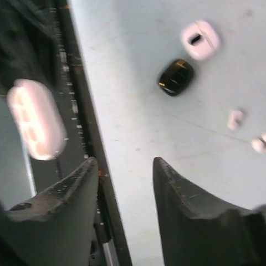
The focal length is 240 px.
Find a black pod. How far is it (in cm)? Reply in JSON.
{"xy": [175, 76], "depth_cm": 34.4}
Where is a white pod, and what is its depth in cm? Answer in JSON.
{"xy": [200, 40], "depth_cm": 33.5}
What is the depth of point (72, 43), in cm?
43.5
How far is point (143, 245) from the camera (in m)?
0.368
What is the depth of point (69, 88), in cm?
43.0
